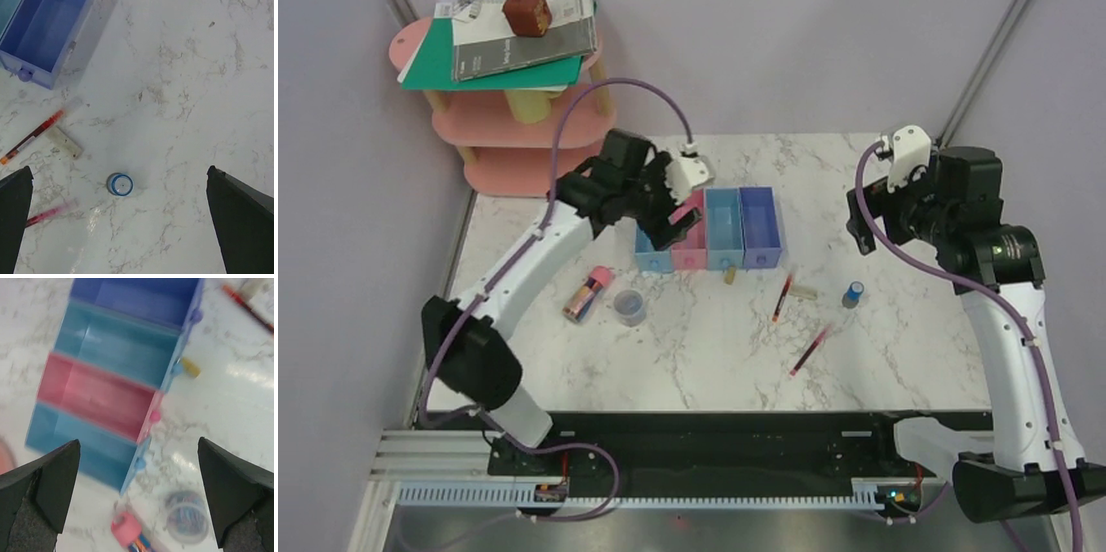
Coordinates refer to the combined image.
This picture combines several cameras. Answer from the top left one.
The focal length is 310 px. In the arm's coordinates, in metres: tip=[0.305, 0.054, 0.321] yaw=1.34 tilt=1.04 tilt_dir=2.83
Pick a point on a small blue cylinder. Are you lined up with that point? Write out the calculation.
Small blue cylinder: at (120, 183)
Spot straight below the gripper: (91, 184)
Offset right in the picture ≈ 0.034 m
Offset up in the picture ≈ 0.000 m
Picture right, in the arm's axes = (cos(yaw), sin(yaw)) = (cos(1.34), sin(1.34)) = (0.229, 0.973)
Picture up, in the arm's axes = (-sin(yaw), cos(yaw)) = (-0.973, 0.229)
Move = offset right × picture right + offset up × picture up = 0.034 × (0.229, 0.973) + 0.000 × (-0.973, 0.229) = (0.008, 0.033) m
Target = tip + move = (0.305, 0.054) + (0.008, 0.033) = (0.313, 0.087) m
Length of the move = √(0.008² + 0.033²) = 0.034 m
Lined up (within 0.02 m)? 0.034 ≥ 0.02, so no
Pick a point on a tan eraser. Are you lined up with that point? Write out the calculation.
Tan eraser: at (64, 141)
Spot straight below the gripper: (91, 184)
Offset right in the picture ≈ -0.039 m
Offset up in the picture ≈ 0.061 m
Picture right, in the arm's axes = (cos(yaw), sin(yaw)) = (cos(1.34), sin(1.34)) = (0.229, 0.973)
Picture up, in the arm's axes = (-sin(yaw), cos(yaw)) = (-0.973, 0.229)
Move = offset right × picture right + offset up × picture up = -0.039 × (0.229, 0.973) + 0.061 × (-0.973, 0.229) = (-0.068, -0.024) m
Target = tip + move = (0.305, 0.054) + (-0.068, -0.024) = (0.237, 0.030) m
Length of the move = √((-0.068)² + (-0.024)²) = 0.072 m
Lined up (within 0.02 m)? 0.072 ≥ 0.02, so no
